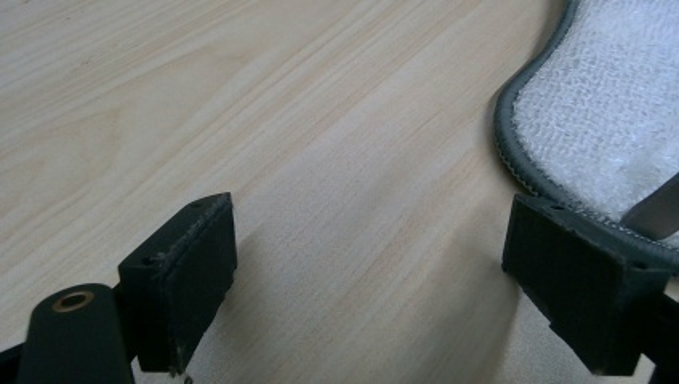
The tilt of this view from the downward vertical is 28°.
